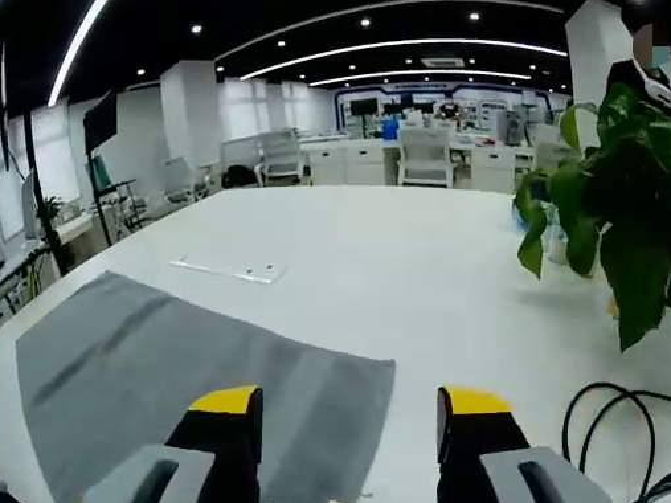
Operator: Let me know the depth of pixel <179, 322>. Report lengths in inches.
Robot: approximately 13.4 inches
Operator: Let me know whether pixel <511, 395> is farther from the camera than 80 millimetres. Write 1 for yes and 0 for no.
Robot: 1
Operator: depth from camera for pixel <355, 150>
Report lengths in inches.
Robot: approximately 104.4 inches
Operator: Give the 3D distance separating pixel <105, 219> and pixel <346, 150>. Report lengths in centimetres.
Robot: approximately 235.3 centimetres
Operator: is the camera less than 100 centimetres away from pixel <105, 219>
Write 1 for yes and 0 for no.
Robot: 0
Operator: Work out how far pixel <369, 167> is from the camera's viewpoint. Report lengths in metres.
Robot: approximately 2.657 metres
